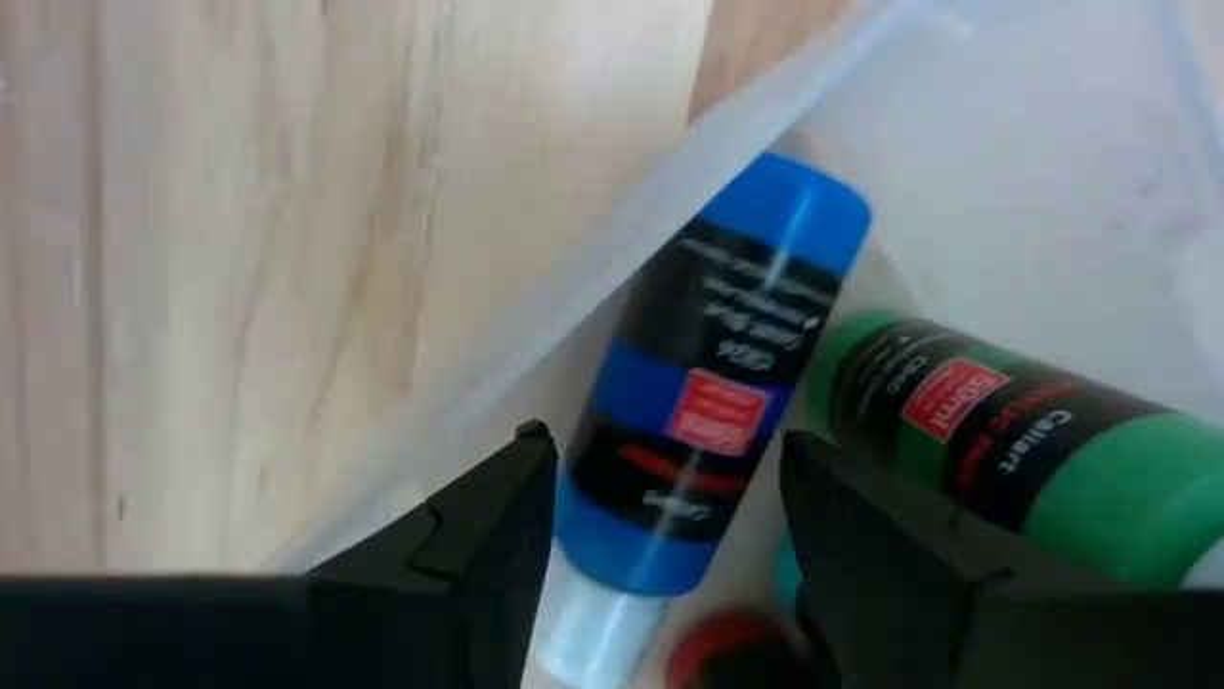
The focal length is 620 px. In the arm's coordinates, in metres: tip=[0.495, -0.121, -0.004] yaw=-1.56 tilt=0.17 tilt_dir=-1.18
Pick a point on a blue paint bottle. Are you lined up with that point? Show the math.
Blue paint bottle: at (712, 391)
Spot straight below the gripper: (674, 455)
Gap right in the picture ≈ 0.003 m
Gap up in the picture ≈ 0.016 m
Picture right, in the arm's axes = (cos(yaw), sin(yaw)) = (cos(-1.56), sin(-1.56)) = (0.011, -1.000)
Picture up, in the arm's axes = (-sin(yaw), cos(yaw)) = (1.000, 0.011)
Move = gap right * picture right + gap up * picture up = 0.003 * (0.011, -1.000) + 0.016 * (1.000, 0.011) = (0.016, -0.003) m
Goal = tip + move = (0.495, -0.121) + (0.016, -0.003) = (0.511, -0.124) m
Distance to move = sqrt(0.016^2 + (-0.003)^2) = 0.016 m
Lined up (within 0.02 m)? 0.016 < 0.02, so yes
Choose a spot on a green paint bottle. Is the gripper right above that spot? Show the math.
Green paint bottle: at (995, 441)
Spot straight below the gripper: (674, 455)
Gap right in the picture ≈ 0.035 m
Gap up in the picture ≈ 0.015 m
Picture right, in the arm's axes = (cos(yaw), sin(yaw)) = (cos(-1.56), sin(-1.56)) = (0.011, -1.000)
Picture up, in the arm's axes = (-sin(yaw), cos(yaw)) = (1.000, 0.011)
Move = gap right * picture right + gap up * picture up = 0.035 * (0.011, -1.000) + 0.015 * (1.000, 0.011) = (0.015, -0.035) m
Goal = tip + move = (0.495, -0.121) + (0.015, -0.035) = (0.510, -0.156) m
Distance to move = sqrt(0.015^2 + (-0.035)^2) = 0.038 m
Lined up (within 0.02 m)? 0.038 >= 0.02, so no
